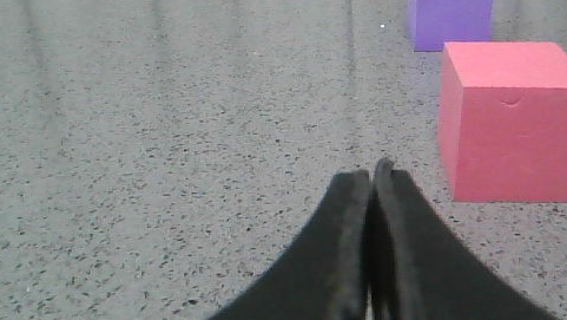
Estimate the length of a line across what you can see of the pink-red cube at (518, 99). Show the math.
Physical size ≈ 8.0 cm
Edges: (518, 43), (518, 200)
Size in the image = 200 - 43 = 157 px
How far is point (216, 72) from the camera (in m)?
0.420
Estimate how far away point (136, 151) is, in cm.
31.6
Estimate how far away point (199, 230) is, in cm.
25.5
